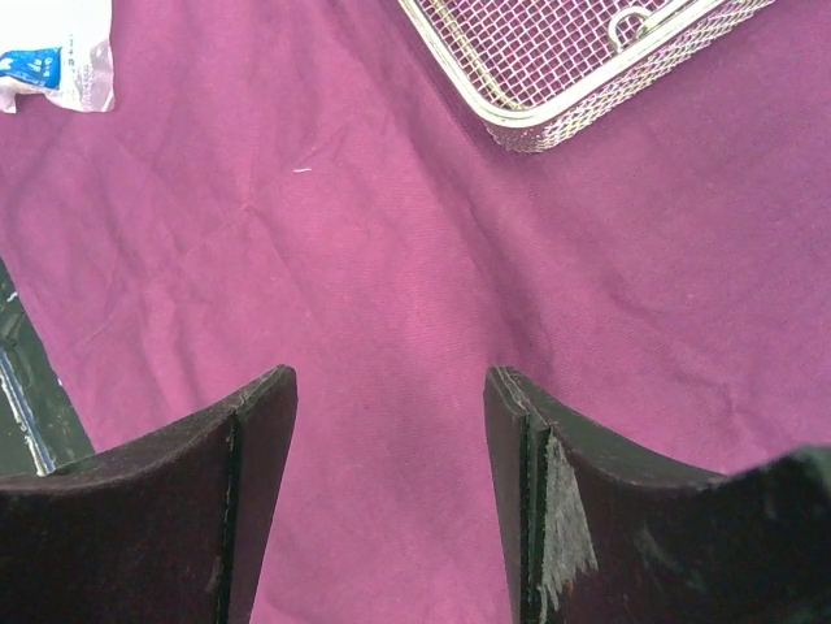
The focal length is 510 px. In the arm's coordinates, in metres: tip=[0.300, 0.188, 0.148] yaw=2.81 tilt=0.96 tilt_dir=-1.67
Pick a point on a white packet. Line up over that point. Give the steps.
White packet: pixel (56, 55)
Going straight down, the gripper lands at: (469, 358)
Offset right in the image ~ -0.265 m
Offset up in the image ~ 0.193 m
Image right, in the arm's axes = (cos(yaw), sin(yaw)) = (cos(2.81), sin(2.81)) = (-0.946, 0.326)
Image up, in the arm's axes = (-sin(yaw), cos(yaw)) = (-0.326, -0.946)
Move = offset right * image right + offset up * image up = -0.265 * (-0.946, 0.326) + 0.193 * (-0.326, -0.946) = (0.188, -0.269) m
Goal = tip + move = (0.300, 0.188) + (0.188, -0.269) = (0.488, -0.081) m
Length of the move = sqrt(0.188**2 + (-0.269)**2) = 0.328 m
Lined up before moving (within 0.02 m)? 0.328 >= 0.02, so no
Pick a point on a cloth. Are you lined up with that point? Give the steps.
Cloth: pixel (290, 198)
Going straight down, the gripper lands at: (469, 358)
Offset right in the image ~ -0.107 m
Offset up in the image ~ 0.093 m
Image right, in the arm's axes = (cos(yaw), sin(yaw)) = (cos(2.81), sin(2.81)) = (-0.946, 0.326)
Image up, in the arm's axes = (-sin(yaw), cos(yaw)) = (-0.326, -0.946)
Move = offset right * image right + offset up * image up = -0.107 * (-0.946, 0.326) + 0.093 * (-0.326, -0.946) = (0.071, -0.123) m
Goal = tip + move = (0.300, 0.188) + (0.071, -0.123) = (0.371, 0.065) m
Length of the move = sqrt(0.071**2 + (-0.123)**2) = 0.142 m
Lined up (within 0.02 m)? 0.142 >= 0.02, so no
